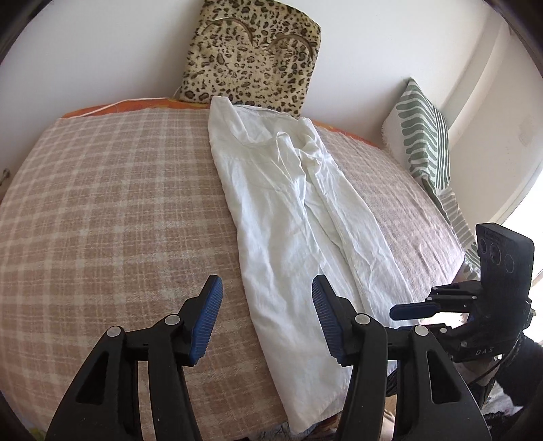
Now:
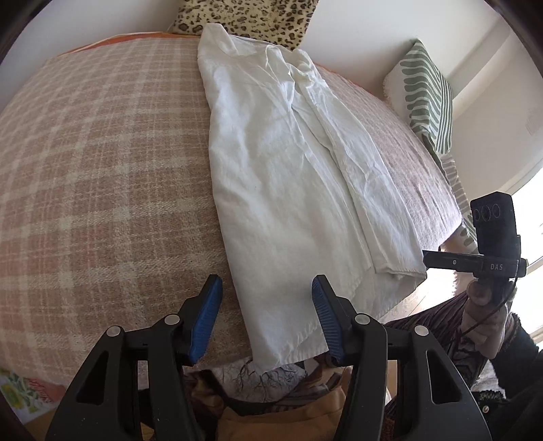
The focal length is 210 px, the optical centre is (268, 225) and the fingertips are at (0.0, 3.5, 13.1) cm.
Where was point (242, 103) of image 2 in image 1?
[262, 215]
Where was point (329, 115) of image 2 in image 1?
[337, 203]
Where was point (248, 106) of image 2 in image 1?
[268, 218]
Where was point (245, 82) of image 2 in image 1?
[262, 186]
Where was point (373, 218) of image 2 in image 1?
[376, 307]
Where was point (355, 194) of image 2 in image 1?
[361, 289]
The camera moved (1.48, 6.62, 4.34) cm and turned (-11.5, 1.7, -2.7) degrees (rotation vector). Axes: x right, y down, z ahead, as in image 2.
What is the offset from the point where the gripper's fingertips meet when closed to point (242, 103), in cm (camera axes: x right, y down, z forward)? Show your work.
Same point in image 1: (262, 215)
Lens distortion: too large to triangulate
Estimated depth ≈ 18.8 cm
Right of the camera ≈ -2.6 cm
Down from the camera ≈ -12.6 cm
From the fingertips = (right, down, depth) − fingertips = (-2.6, -12.6, 18.8) − (0.0, 3.5, 13.1) = (-2.6, -16.1, 5.7) cm
Between the fingers? no
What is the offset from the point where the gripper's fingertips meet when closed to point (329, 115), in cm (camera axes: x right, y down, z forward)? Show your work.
Same point in image 1: (337, 203)
Lens distortion: too large to triangulate
Estimated depth ≈ 26.2 cm
Right of the camera ≈ 8.8 cm
Down from the camera ≈ -15.8 cm
From the fingertips = (right, down, depth) − fingertips = (8.8, -15.8, 26.2) − (0.0, 3.5, 13.1) = (8.8, -19.3, 13.1) cm
Between the fingers? no
